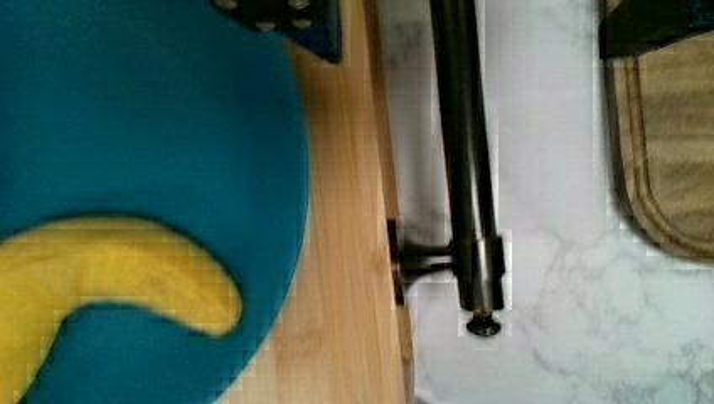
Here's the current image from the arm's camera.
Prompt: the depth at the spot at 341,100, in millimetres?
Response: 210 millimetres

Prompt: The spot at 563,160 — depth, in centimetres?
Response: 32.8 centimetres

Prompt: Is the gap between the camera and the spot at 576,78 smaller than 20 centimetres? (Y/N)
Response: N

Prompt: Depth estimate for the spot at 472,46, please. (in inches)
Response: 9.7 inches

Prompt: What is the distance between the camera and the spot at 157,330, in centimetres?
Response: 21.6 centimetres

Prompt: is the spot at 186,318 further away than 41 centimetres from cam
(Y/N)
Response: N

